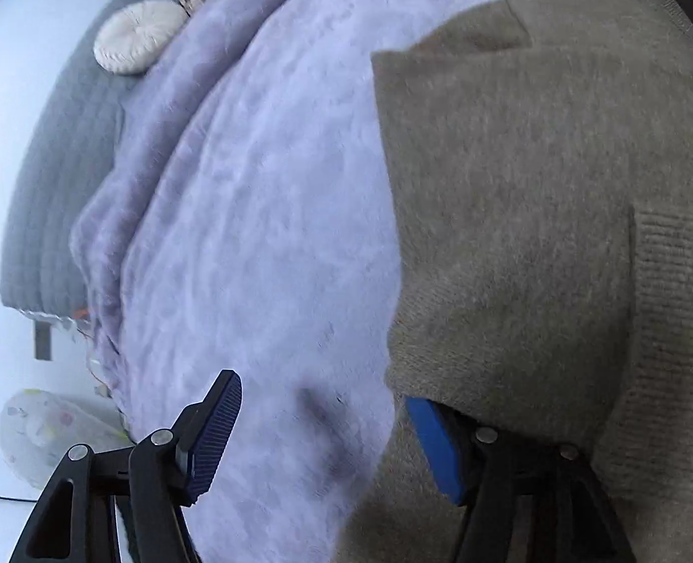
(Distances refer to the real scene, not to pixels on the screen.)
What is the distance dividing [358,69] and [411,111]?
6.5cm

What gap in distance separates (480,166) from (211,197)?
0.771 feet

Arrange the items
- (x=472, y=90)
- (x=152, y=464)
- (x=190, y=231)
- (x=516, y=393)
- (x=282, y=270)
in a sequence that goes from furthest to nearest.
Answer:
(x=190, y=231) > (x=282, y=270) > (x=472, y=90) > (x=516, y=393) > (x=152, y=464)

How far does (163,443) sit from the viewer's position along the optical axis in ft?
0.213

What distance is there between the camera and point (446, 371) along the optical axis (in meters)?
0.092

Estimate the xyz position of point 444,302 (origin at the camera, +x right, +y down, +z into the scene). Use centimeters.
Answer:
(3.3, 0.7, 9.9)

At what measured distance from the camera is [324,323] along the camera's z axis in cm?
15.1

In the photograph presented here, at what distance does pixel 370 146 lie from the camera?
0.470 feet

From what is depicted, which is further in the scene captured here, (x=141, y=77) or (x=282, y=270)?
(x=141, y=77)

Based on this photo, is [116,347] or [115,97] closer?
[116,347]

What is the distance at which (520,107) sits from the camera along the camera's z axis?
88 millimetres

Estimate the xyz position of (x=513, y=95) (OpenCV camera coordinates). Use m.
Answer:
(0.065, -0.072, 0.090)

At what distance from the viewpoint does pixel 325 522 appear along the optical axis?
0.128 m

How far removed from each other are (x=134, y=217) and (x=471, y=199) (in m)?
0.485

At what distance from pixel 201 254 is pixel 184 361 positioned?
0.102 m

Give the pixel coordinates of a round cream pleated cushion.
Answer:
(141, 35)

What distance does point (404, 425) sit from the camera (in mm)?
109

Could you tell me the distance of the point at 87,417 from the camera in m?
0.934
